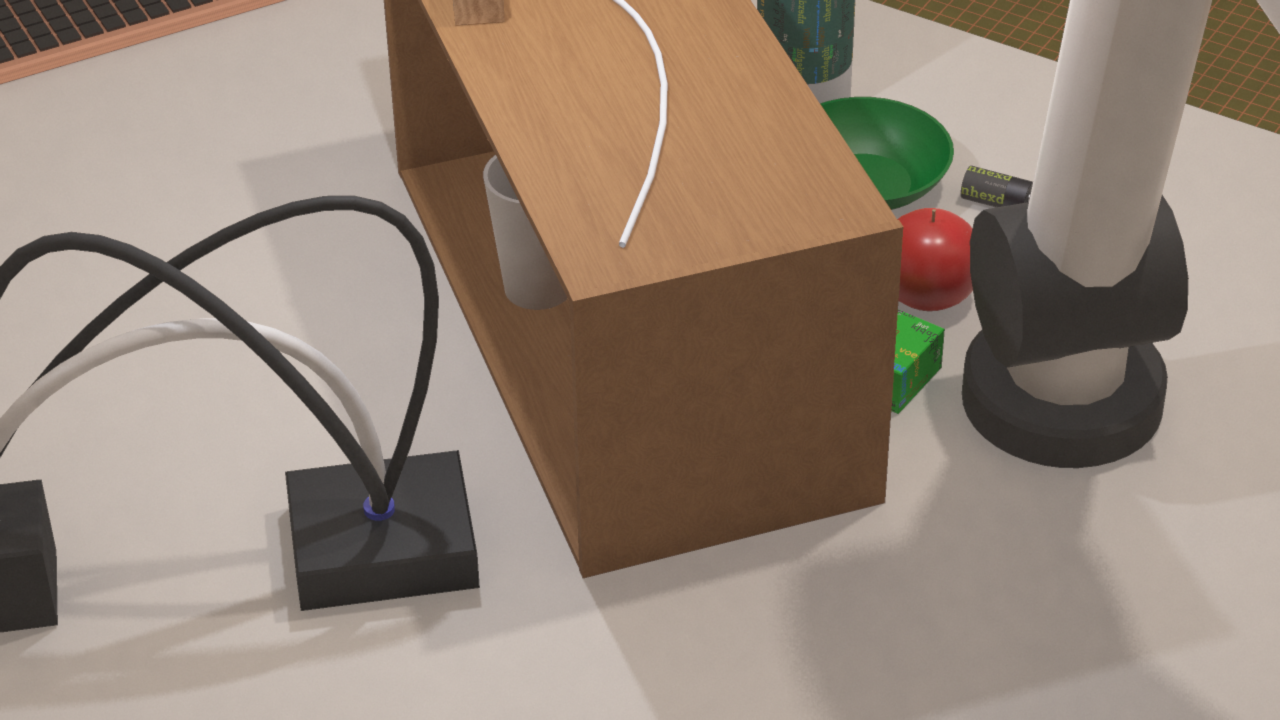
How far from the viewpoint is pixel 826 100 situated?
2166 millimetres

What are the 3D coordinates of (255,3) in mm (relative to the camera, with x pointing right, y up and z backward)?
(-319, 296, -2303)

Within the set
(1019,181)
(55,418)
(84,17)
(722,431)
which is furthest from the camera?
(84,17)

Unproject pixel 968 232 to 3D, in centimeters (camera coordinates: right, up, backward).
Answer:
(23.4, 9.1, -197.5)

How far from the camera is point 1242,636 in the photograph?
176.0cm

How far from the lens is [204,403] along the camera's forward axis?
1.938 meters

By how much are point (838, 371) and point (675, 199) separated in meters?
0.154

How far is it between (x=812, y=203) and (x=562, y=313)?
12.86 inches

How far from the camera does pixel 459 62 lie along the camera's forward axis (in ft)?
6.036

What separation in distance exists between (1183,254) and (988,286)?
132 millimetres

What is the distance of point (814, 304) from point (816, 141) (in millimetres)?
117

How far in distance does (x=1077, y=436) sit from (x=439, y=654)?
17.80 inches

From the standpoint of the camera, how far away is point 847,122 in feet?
7.039

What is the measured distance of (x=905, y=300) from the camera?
78.00 inches

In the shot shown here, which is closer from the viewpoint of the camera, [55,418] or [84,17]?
[55,418]

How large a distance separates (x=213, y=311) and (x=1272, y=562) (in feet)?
2.303

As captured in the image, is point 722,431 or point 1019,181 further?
point 1019,181

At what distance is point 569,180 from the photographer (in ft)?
5.712

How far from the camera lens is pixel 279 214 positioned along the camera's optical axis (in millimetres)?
1688

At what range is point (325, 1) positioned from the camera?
231.7 cm

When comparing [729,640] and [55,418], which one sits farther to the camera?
[55,418]

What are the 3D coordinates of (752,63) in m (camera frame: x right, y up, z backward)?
(0.074, 0.196, -1.835)

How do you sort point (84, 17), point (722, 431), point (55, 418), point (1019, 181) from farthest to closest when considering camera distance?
point (84, 17) > point (1019, 181) > point (55, 418) > point (722, 431)
